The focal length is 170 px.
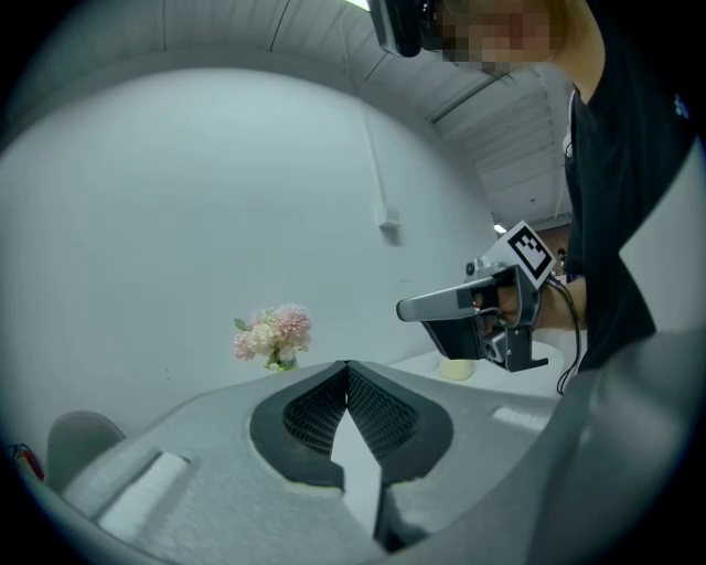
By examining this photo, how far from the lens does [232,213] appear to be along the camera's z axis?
1.265 feet

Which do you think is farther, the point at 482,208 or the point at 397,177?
the point at 482,208

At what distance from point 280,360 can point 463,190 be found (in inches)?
67.89

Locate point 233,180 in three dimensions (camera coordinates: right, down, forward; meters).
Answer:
(-0.357, -0.297, 0.390)

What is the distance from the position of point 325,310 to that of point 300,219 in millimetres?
289

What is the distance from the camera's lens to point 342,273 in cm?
52.8

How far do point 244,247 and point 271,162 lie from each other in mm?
304

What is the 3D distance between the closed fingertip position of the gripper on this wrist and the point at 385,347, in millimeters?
518

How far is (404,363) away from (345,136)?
99.3cm

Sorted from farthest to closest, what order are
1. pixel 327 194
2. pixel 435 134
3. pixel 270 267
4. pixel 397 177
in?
pixel 435 134, pixel 397 177, pixel 327 194, pixel 270 267

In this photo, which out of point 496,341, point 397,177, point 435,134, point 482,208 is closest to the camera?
point 496,341

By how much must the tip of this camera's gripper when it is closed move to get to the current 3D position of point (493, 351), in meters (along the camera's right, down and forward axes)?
(0.145, 0.025, 0.031)

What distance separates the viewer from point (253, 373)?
1.189ft

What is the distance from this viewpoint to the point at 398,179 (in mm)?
738

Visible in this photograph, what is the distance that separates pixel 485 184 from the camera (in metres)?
2.148

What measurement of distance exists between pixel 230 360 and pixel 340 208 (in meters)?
0.569

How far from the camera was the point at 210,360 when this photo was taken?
318mm

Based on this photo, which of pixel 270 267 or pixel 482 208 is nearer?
pixel 270 267

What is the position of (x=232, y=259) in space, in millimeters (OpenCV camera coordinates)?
(-315, -52, 378)

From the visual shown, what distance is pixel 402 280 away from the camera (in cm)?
65.6

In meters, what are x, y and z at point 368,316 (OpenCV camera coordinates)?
(0.054, 0.124, 0.556)

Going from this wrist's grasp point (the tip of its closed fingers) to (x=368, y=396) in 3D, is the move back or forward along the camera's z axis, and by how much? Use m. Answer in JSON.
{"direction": "back", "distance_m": 0.030}

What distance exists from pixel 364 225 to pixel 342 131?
0.477 meters

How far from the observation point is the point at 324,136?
1.828 feet

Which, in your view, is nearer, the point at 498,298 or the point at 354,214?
the point at 498,298

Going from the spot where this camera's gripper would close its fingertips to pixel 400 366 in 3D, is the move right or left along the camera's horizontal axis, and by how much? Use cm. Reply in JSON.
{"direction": "right", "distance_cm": 16.9}

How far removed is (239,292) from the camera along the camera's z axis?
14.90 inches
